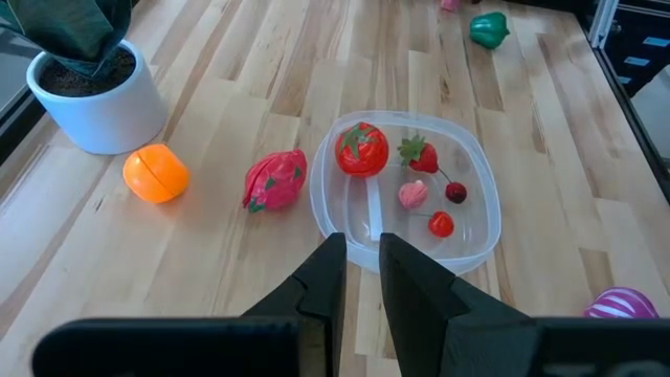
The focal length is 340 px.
If the image were rotated by 180 degrees, would the tupperware lie to the left or right of the magenta fruit seen at <274, 179>? -> Left
Would telling the robot to swing its gripper rightward in the camera frame send it toward it or away from it, with respect to the tupperware? -> Toward it
Sliding the strawberry seen at <421, 155> toward the magenta fruit seen at <274, 179>? Push it right or left, as the camera sees it? -> Left
